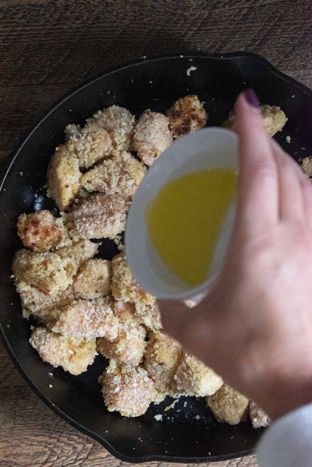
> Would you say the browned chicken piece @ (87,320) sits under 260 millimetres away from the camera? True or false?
false
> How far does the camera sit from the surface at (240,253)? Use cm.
Depth: 31.1 centimetres.
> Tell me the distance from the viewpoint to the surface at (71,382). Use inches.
Its depth is about 18.4 inches.
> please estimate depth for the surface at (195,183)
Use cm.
That's 34.0 centimetres.
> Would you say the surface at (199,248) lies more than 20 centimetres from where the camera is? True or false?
true
